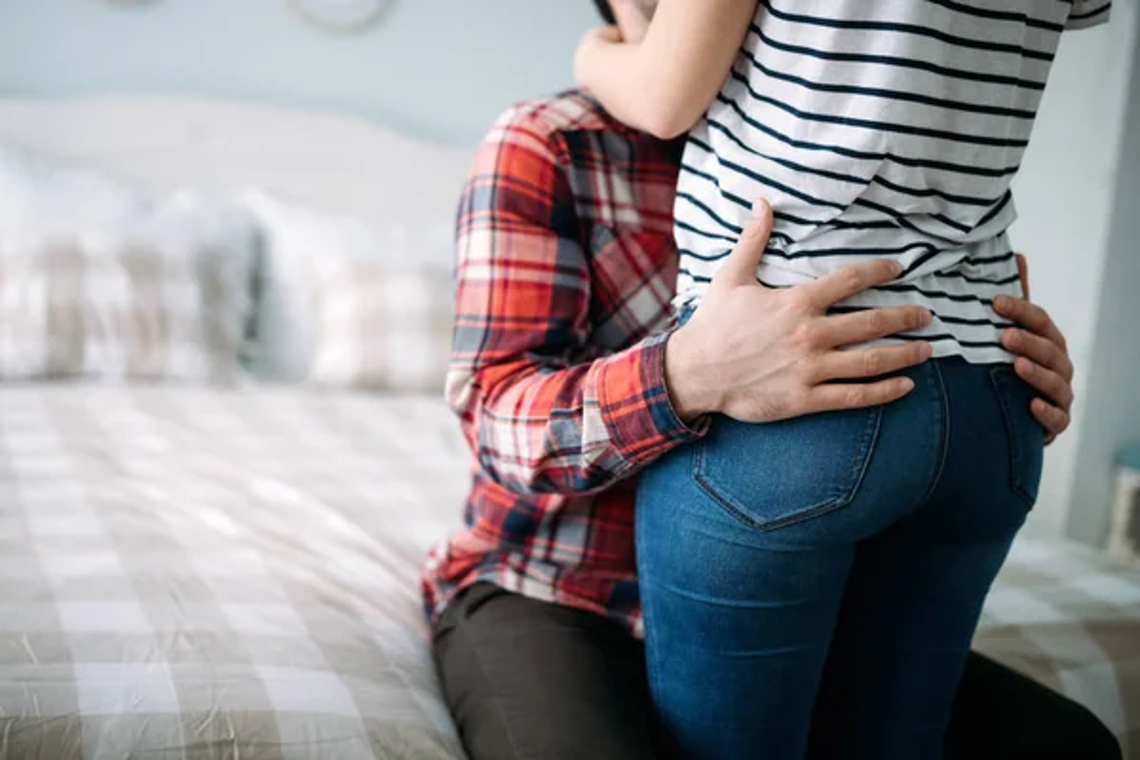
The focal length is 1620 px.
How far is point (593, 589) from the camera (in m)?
1.44
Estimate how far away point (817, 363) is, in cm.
114.0
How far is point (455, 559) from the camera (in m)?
1.52
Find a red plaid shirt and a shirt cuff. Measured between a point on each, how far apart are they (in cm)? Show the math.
Red plaid shirt: at (561, 356), depth ≈ 139.0 cm
Shirt cuff: at (643, 403), depth ≈ 122.0 cm
Gap in the image plane ≈ 7.3 cm
Depth gap = 139.0 − 122.0 = 17.0 cm
Distance = √(gap in the image plane² + depth gap²) = √(7.3² + 17.0²) = 18.5 cm
